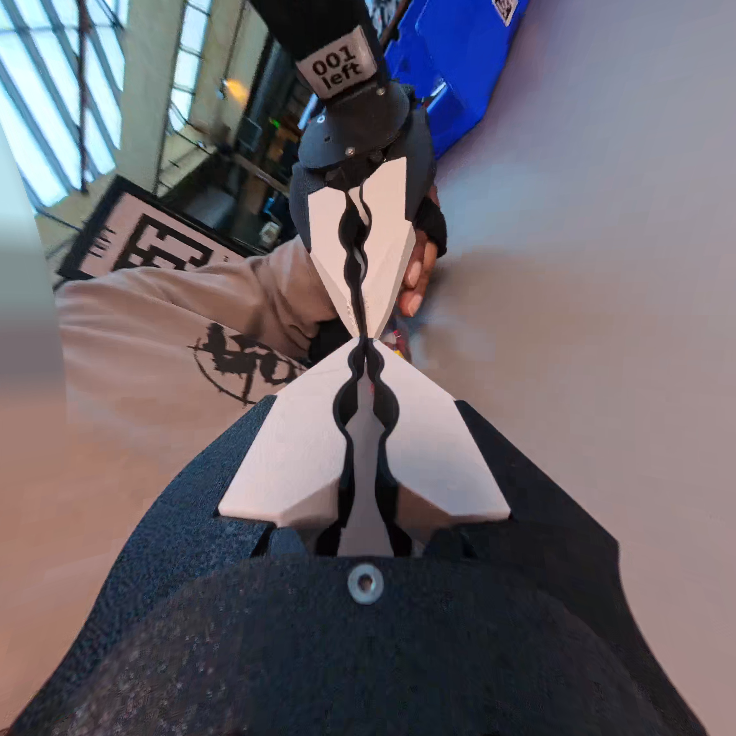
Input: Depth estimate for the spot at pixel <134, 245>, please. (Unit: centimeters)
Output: about 66.4cm
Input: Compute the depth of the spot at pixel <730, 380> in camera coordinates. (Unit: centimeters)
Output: about 9.2cm
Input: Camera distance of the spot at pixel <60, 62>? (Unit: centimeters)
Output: about 414.6cm
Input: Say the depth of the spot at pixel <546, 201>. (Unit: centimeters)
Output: about 19.1cm
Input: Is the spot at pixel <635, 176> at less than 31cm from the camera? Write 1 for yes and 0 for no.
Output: 1
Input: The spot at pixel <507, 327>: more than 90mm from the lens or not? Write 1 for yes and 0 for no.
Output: 1
